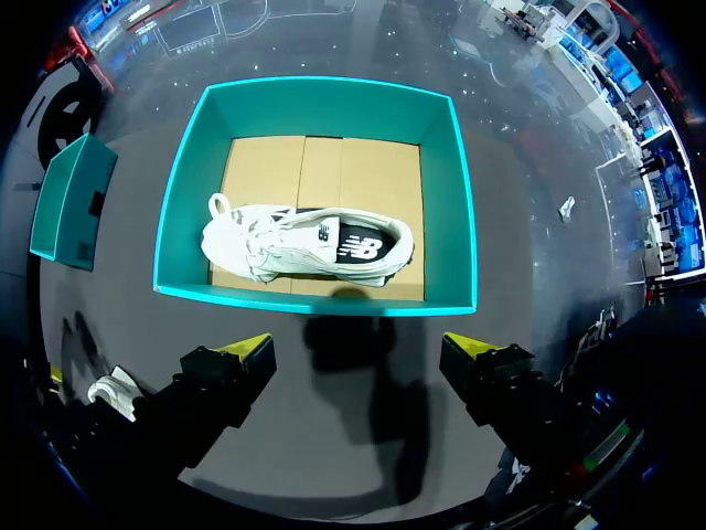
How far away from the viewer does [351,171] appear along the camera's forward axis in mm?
377

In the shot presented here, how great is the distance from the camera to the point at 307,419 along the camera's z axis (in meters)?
0.31

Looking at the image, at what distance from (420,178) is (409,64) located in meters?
0.36

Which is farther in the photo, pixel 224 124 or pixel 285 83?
pixel 224 124

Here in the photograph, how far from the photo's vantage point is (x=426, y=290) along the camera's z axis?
1.172ft

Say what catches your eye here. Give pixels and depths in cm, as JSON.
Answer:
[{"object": "white shoe", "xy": [309, 247], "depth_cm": 25.2}]

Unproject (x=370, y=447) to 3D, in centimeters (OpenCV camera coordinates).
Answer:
(2.1, 34.8, 31.5)

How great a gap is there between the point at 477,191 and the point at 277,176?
0.37 meters

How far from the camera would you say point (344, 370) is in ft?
1.10

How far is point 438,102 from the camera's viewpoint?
0.28 meters

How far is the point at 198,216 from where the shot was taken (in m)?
0.28

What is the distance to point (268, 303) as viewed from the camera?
0.671 feet

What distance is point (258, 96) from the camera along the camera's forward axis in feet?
0.88

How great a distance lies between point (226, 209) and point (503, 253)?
0.51 meters

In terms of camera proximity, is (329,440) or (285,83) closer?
(285,83)

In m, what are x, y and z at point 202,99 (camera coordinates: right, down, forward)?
(-0.226, -0.225, 0.227)

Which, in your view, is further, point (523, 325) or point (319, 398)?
point (523, 325)

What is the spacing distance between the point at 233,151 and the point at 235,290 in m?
0.26
